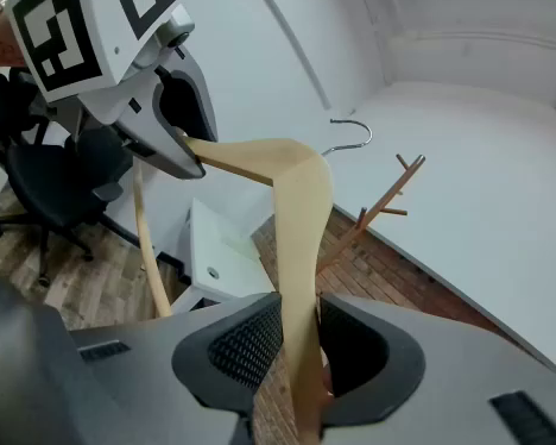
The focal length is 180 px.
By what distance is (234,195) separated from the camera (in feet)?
4.588

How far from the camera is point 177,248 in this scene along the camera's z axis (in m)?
1.403

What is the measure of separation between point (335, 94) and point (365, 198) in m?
1.033

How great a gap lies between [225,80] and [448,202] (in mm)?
1502

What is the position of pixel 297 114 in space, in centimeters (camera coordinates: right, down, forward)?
(13.7, -86.3, 128.5)

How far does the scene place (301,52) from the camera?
996 millimetres

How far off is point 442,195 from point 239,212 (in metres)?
1.394

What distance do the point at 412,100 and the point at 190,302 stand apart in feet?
6.956

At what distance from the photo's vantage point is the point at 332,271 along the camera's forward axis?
966 mm

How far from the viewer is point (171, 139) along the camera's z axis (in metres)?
0.121

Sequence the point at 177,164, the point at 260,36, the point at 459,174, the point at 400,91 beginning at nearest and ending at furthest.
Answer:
the point at 177,164 → the point at 459,174 → the point at 260,36 → the point at 400,91

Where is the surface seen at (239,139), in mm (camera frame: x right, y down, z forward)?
(-296, -594, 1232)

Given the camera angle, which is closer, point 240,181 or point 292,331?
point 292,331

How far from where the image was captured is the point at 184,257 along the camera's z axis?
1460 mm

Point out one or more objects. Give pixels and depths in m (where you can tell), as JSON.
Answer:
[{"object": "coat rack", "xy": [386, 201], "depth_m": 0.543}, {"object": "clothes hanger", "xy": [298, 208]}]

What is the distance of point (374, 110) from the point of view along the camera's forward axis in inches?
52.48

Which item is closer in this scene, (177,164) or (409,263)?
(177,164)

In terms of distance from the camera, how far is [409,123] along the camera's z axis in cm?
100.7
